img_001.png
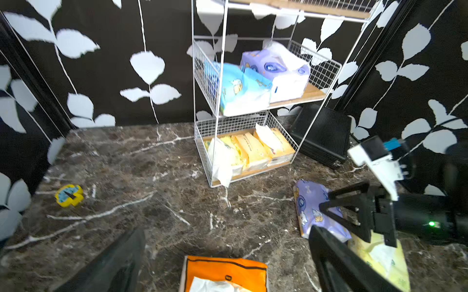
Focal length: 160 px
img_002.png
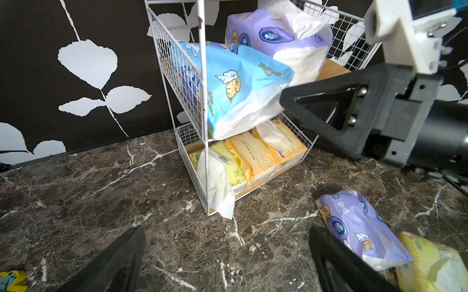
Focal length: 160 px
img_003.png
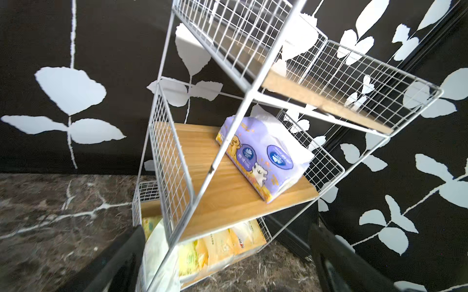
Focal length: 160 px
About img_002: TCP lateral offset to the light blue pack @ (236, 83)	0.007 m to the right
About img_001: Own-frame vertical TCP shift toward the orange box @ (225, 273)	down
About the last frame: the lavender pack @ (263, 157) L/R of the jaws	right
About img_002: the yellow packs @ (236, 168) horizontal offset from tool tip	0.014 m to the right
